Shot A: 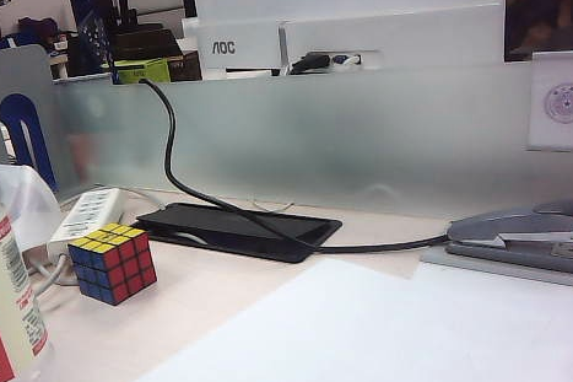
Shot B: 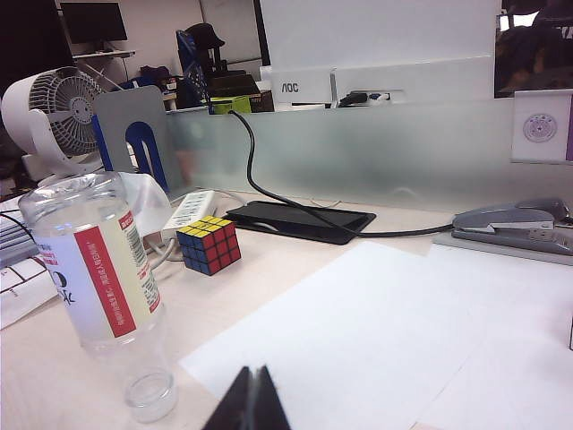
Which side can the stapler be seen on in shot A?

right

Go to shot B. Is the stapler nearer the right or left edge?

right

